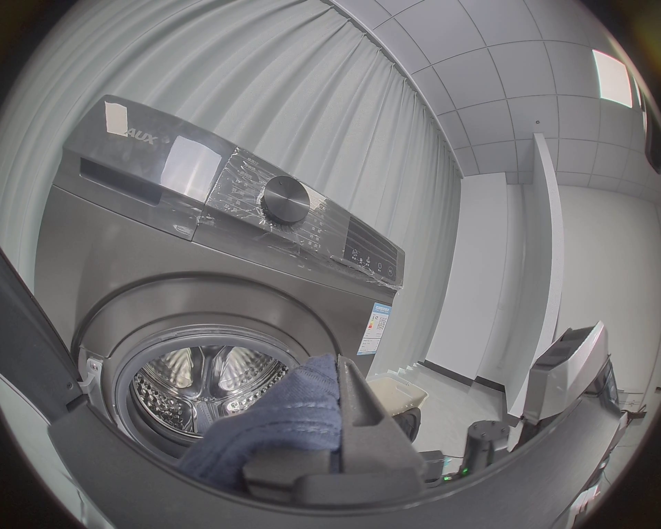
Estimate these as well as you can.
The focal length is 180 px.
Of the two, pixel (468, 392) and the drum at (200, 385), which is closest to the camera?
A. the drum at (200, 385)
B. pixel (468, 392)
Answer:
A
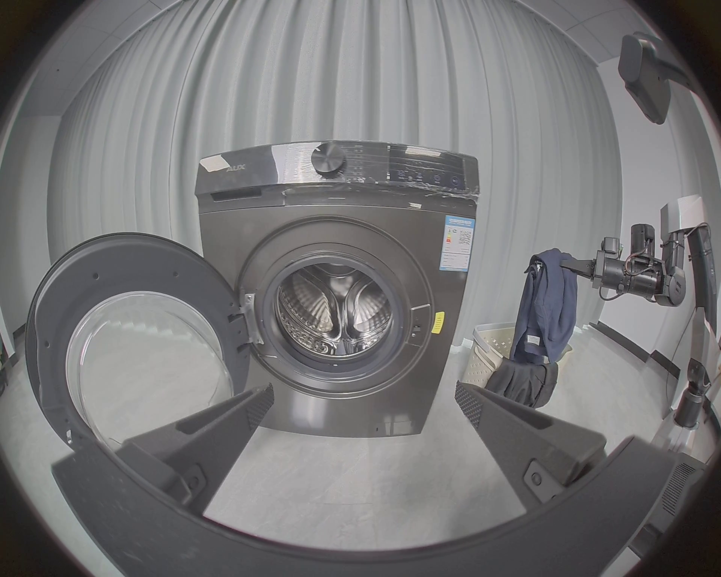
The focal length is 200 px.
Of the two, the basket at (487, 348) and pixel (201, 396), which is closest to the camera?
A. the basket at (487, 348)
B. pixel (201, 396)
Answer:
B
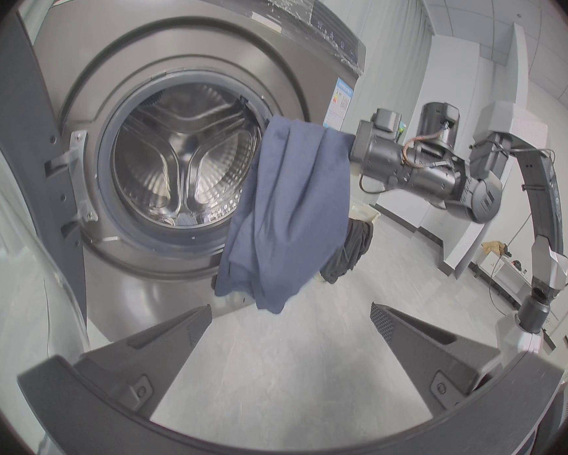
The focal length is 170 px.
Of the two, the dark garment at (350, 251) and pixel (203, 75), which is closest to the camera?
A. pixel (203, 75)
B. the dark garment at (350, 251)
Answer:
A
